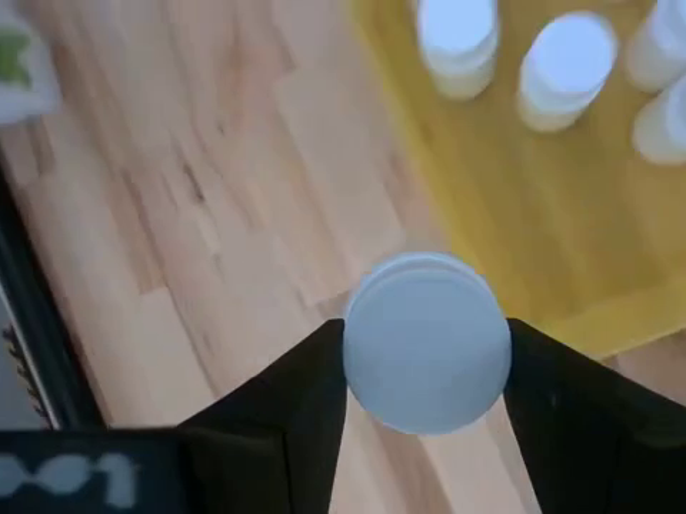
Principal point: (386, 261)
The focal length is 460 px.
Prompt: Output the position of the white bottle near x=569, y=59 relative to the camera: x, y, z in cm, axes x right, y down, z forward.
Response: (8.1, -9.0, 20.4)

